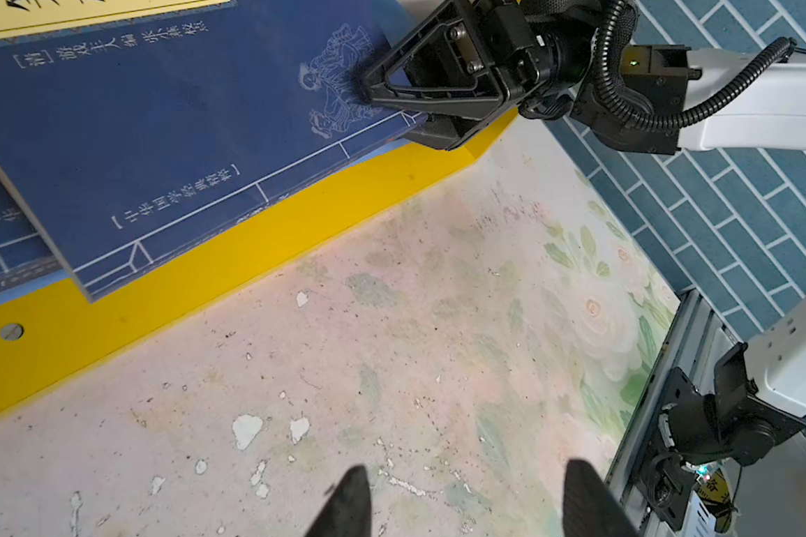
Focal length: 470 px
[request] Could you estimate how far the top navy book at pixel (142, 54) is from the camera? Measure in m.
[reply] 0.191 metres
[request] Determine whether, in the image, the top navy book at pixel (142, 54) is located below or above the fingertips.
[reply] Above
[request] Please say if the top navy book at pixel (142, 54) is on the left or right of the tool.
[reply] Left
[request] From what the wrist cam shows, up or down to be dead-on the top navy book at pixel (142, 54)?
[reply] Up
